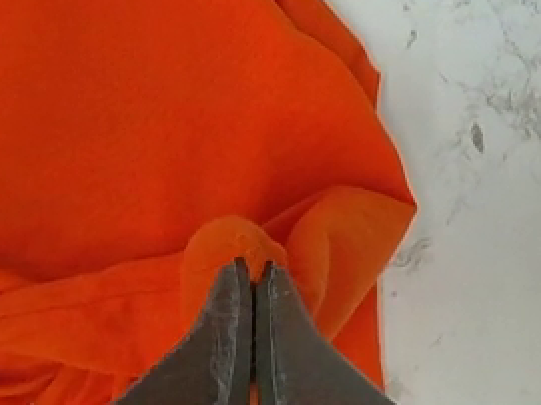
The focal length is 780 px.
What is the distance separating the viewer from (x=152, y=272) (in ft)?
0.982

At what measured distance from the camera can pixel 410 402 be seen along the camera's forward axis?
34.5 cm

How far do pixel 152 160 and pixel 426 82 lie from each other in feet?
0.433

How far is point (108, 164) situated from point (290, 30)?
0.094 meters

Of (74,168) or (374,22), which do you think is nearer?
(74,168)

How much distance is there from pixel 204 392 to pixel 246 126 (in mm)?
244

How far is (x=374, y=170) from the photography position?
333 millimetres

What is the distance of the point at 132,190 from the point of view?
32.4 centimetres

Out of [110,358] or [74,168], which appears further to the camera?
[74,168]

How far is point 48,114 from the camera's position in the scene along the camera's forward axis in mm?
336

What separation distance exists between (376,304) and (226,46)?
0.128m

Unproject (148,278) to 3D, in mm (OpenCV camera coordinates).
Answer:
(-46, 29, 299)

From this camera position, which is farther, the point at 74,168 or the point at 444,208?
the point at 444,208

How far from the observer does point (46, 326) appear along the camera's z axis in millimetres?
296

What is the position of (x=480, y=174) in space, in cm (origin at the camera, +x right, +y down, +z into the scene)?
(9.6, -1.3, 35.8)

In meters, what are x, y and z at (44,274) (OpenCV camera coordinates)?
(-0.091, 0.029, 0.316)

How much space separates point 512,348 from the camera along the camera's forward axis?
0.351 m

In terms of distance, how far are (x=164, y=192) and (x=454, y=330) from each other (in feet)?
0.466

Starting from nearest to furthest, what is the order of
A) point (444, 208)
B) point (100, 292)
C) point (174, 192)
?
point (100, 292) → point (174, 192) → point (444, 208)

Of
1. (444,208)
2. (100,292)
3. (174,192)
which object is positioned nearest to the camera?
(100,292)

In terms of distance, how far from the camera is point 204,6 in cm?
33.4

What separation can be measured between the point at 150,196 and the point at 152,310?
0.049 meters

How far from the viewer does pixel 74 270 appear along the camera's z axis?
31.7 cm
